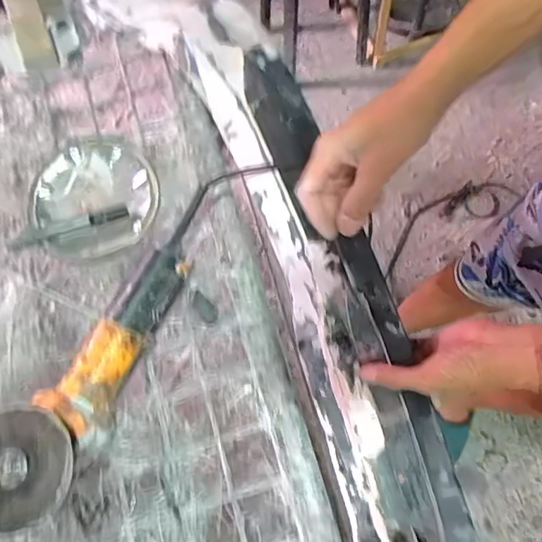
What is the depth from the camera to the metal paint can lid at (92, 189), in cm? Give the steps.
Opposite edges: (29, 199), (160, 199)
Real span across the line of sight ~ 15.4 cm
Apparent span = 160 - 29 = 131 px
Focal length ~ 490 px
Depth = focal length * real span / apparent span = 490 * 15.4 / 131 = 57.6 cm
